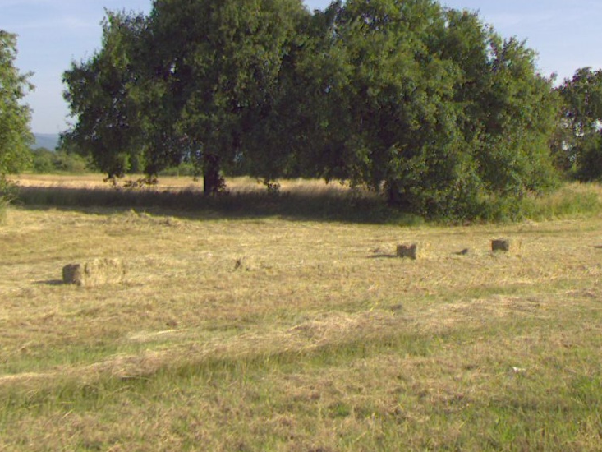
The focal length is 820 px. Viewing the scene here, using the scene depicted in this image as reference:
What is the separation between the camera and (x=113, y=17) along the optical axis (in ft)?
117

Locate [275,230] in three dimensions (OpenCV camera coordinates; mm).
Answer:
(-787, 121, 25461)

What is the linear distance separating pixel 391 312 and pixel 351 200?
879 inches

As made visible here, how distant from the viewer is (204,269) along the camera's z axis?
14442mm

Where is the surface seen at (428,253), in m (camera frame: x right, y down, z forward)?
(2.82, 0.58, 18.18)

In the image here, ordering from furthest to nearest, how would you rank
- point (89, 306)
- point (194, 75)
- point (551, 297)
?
point (194, 75) > point (551, 297) > point (89, 306)

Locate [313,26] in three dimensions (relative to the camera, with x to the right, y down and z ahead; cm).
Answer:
(53, -817, 3439)

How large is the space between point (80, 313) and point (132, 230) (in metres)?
12.2

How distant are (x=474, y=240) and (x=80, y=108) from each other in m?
20.0

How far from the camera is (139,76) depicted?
34.8 m

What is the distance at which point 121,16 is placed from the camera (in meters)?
38.1

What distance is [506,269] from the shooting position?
16374 millimetres

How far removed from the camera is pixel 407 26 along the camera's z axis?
109 feet

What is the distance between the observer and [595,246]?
22.4 m

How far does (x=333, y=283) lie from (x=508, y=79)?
21.4m

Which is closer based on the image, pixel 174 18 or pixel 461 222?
pixel 461 222

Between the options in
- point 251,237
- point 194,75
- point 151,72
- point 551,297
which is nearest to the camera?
point 551,297

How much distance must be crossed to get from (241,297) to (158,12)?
2914cm

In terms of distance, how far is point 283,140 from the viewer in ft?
108

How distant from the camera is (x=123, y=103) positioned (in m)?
34.1

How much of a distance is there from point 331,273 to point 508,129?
1940cm

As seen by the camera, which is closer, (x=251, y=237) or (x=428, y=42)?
(x=251, y=237)

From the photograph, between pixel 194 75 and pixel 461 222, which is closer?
pixel 461 222
